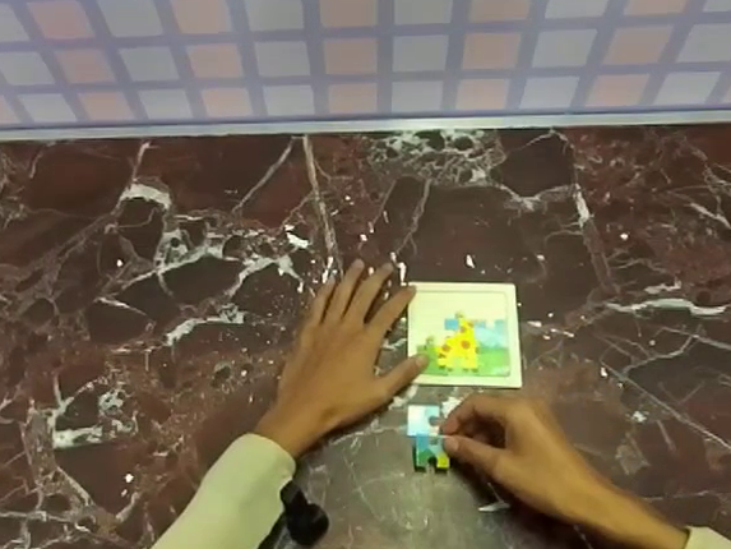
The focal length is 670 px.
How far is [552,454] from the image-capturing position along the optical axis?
553 millimetres

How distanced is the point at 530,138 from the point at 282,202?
0.986ft

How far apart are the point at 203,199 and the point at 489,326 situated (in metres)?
0.354

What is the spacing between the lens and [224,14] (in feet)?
2.303

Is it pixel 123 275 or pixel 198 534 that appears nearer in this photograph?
pixel 198 534

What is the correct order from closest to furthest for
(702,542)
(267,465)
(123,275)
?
(702,542), (267,465), (123,275)

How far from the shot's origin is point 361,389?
62.9cm

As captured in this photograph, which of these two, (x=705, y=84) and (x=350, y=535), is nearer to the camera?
(x=350, y=535)

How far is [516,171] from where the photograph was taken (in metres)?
0.782

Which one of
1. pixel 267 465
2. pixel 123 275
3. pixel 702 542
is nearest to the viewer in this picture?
pixel 702 542

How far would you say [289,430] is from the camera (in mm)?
599

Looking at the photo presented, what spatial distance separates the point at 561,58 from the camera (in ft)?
2.540

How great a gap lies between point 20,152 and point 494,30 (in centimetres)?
58.8

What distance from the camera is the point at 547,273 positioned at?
72.4 cm

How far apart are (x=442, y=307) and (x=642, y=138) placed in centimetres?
32.1

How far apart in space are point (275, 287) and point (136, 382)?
0.176 meters

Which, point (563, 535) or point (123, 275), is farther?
point (123, 275)

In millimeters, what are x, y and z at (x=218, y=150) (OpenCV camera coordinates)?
(-180, -152, 803)

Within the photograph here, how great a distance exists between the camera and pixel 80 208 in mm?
769

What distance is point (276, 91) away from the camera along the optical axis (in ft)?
2.640

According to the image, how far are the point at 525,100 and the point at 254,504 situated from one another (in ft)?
1.853

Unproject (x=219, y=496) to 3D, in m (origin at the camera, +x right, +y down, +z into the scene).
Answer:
(-0.120, 0.183, 0.545)

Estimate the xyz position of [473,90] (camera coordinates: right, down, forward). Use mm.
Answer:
(128, -219, 811)
